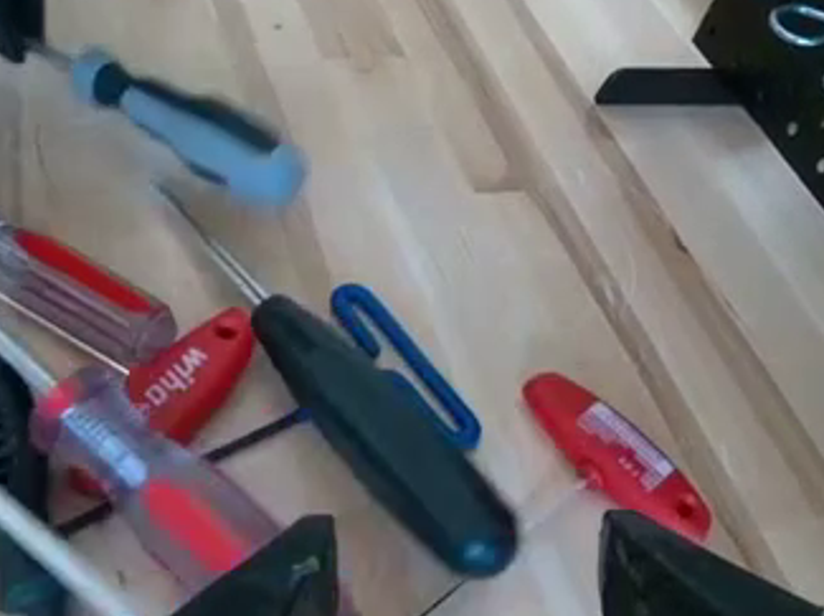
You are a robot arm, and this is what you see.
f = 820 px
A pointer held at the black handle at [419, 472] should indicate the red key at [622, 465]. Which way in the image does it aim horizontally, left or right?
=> right
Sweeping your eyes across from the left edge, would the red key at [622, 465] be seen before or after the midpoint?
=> after
